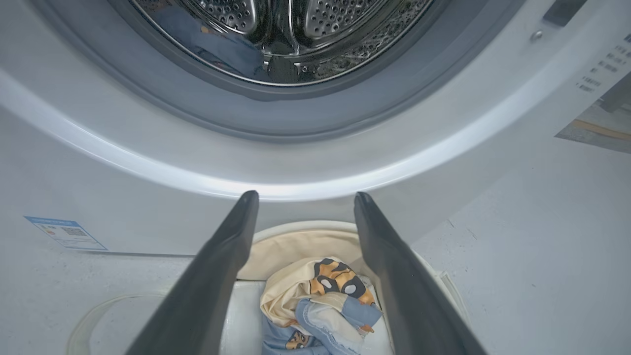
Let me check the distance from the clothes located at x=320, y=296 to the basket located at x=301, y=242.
They're about 7 centimetres apart.
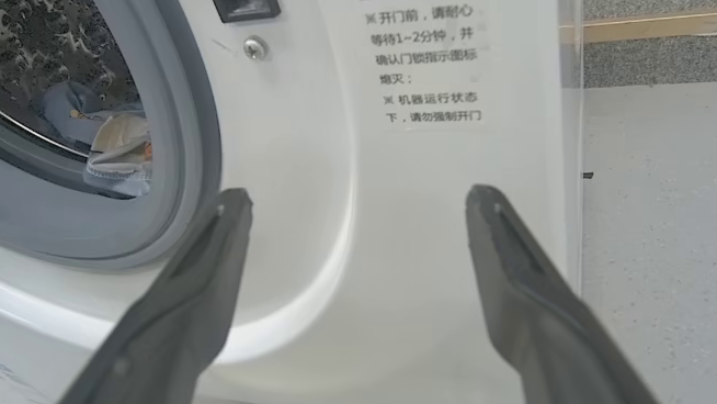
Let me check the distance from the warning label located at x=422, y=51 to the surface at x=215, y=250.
They're about 9 centimetres apart.
